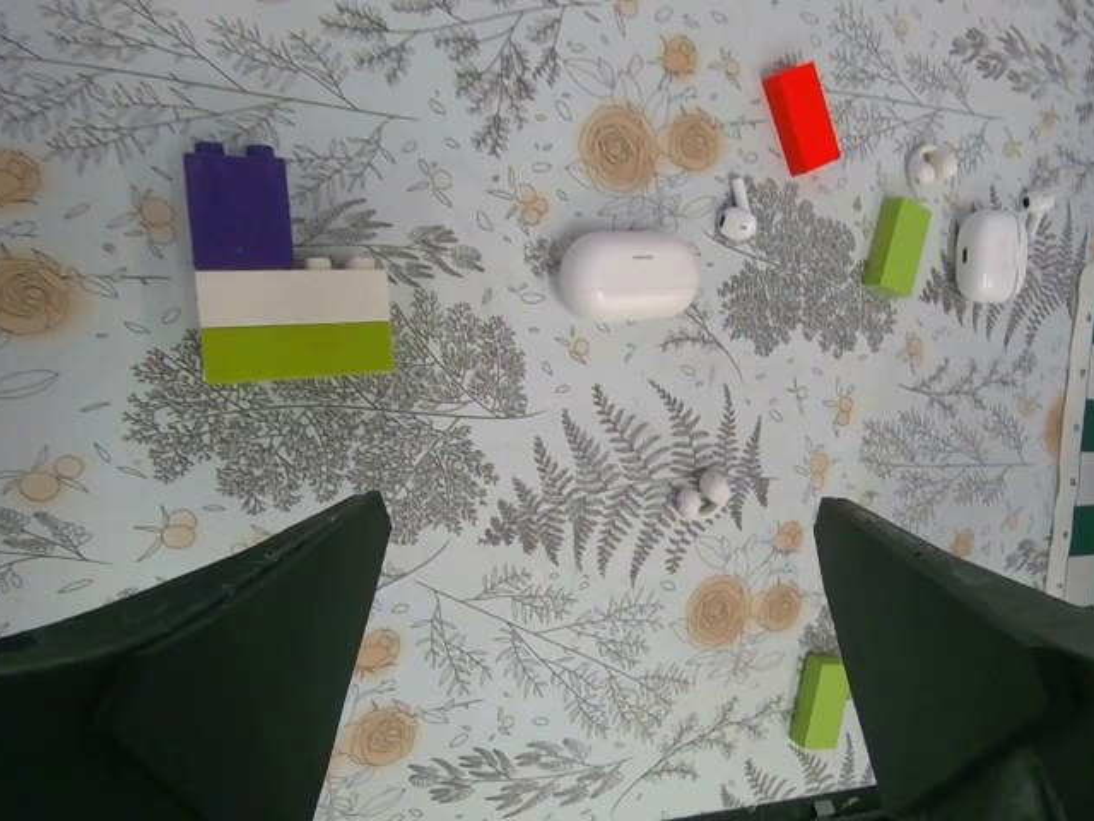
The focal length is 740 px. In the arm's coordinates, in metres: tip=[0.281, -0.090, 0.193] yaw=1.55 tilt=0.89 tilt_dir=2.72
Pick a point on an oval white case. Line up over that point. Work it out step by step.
Oval white case: pixel (628, 276)
Where the gripper would land: (418, 431)
Error right in the image ~ 0.087 m
Error up in the image ~ 0.067 m
Image right, in the arm's axes = (cos(yaw), sin(yaw)) = (cos(1.55), sin(1.55)) = (0.021, 1.000)
Image up, in the arm's axes = (-sin(yaw), cos(yaw)) = (-1.000, 0.021)
Move = error right * image right + error up * image up = 0.087 * (0.021, 1.000) + 0.067 * (-1.000, 0.021) = (-0.065, 0.088) m
New position = tip + move = (0.281, -0.090) + (-0.065, 0.088) = (0.216, -0.002) m
Length of the move = sqrt((-0.065)**2 + 0.088**2) = 0.109 m
Lined up before moving (within 0.02 m)? 0.109 >= 0.02, so no
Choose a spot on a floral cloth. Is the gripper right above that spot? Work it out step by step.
Floral cloth: pixel (86, 445)
Where the gripper would land: (418, 431)
Error right in the image ~ -0.119 m
Error up in the image ~ -0.001 m
Image right, in the arm's axes = (cos(yaw), sin(yaw)) = (cos(1.55), sin(1.55)) = (0.021, 1.000)
Image up, in the arm's axes = (-sin(yaw), cos(yaw)) = (-1.000, 0.021)
Move = error right * image right + error up * image up = -0.119 * (0.021, 1.000) + (-0.001) * (-1.000, 0.021) = (-0.001, -0.119) m
New position = tip + move = (0.281, -0.090) + (-0.001, -0.119) = (0.280, -0.209) m
Length of the move = sqrt((-0.001)**2 + (-0.119)**2) = 0.119 m
Lined up (within 0.02 m)? 0.119 >= 0.02, so no
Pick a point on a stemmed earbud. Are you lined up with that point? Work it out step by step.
Stemmed earbud: pixel (737, 216)
Where the gripper would land: (418, 431)
Error right in the image ~ 0.152 m
Error up in the image ~ 0.100 m
Image right, in the arm's axes = (cos(yaw), sin(yaw)) = (cos(1.55), sin(1.55)) = (0.021, 1.000)
Image up, in the arm's axes = (-sin(yaw), cos(yaw)) = (-1.000, 0.021)
Move = error right * image right + error up * image up = 0.152 * (0.021, 1.000) + 0.100 * (-1.000, 0.021) = (-0.097, 0.154) m
New position = tip + move = (0.281, -0.090) + (-0.097, 0.154) = (0.184, 0.064) m
Length of the move = sqrt((-0.097)**2 + 0.154**2) = 0.182 m
Lined up (within 0.02 m)? 0.182 >= 0.02, so no
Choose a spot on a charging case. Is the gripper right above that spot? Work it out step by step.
Charging case: pixel (990, 255)
Where the gripper would land: (418, 431)
Error right in the image ~ 0.317 m
Error up in the image ~ 0.092 m
Image right, in the arm's axes = (cos(yaw), sin(yaw)) = (cos(1.55), sin(1.55)) = (0.021, 1.000)
Image up, in the arm's axes = (-sin(yaw), cos(yaw)) = (-1.000, 0.021)
Move = error right * image right + error up * image up = 0.317 * (0.021, 1.000) + 0.092 * (-1.000, 0.021) = (-0.085, 0.319) m
New position = tip + move = (0.281, -0.090) + (-0.085, 0.319) = (0.196, 0.229) m
Length of the move = sqrt((-0.085)**2 + 0.319**2) = 0.330 m
Lined up (within 0.02 m)? 0.330 >= 0.02, so no
